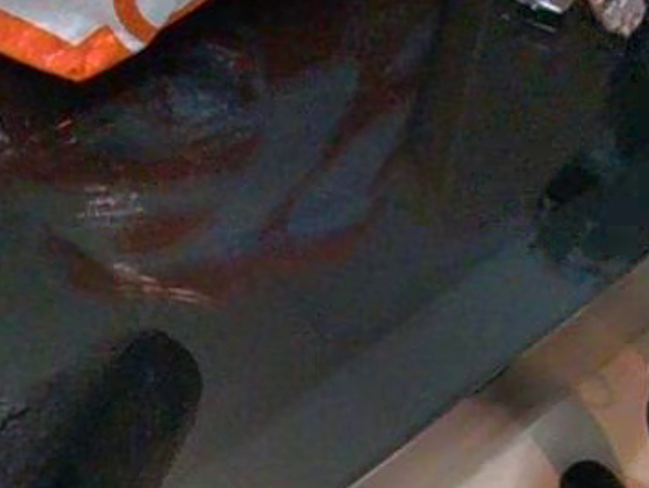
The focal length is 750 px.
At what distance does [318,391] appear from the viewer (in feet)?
0.94

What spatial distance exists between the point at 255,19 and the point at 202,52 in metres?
0.03

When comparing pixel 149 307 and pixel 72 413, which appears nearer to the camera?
pixel 72 413

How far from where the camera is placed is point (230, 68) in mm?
350

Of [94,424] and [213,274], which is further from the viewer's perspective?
[213,274]

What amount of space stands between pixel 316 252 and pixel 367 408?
0.225 feet

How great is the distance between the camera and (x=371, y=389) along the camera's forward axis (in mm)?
286

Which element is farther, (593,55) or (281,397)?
(593,55)

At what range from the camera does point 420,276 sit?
12.03 inches

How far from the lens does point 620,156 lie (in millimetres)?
327

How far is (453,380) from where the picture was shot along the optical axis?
28.8 cm

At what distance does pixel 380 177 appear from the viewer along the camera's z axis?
325 millimetres

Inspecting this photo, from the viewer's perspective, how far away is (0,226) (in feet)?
1.03

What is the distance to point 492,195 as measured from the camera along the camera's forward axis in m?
0.32

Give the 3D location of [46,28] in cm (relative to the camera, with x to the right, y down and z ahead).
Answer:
(-11.2, -8.6, 30.9)

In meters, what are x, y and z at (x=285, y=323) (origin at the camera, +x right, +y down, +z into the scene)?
(-0.016, 0.032, 0.297)

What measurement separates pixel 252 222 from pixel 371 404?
9.2 cm

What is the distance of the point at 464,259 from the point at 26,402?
0.25 m

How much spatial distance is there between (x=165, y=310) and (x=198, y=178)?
0.06 meters

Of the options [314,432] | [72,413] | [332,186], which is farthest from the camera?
[332,186]

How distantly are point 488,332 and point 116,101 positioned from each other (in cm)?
19.3

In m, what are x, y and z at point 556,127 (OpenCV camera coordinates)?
(0.104, -0.052, 0.333)

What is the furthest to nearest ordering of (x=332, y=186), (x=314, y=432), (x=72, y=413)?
1. (x=332, y=186)
2. (x=314, y=432)
3. (x=72, y=413)
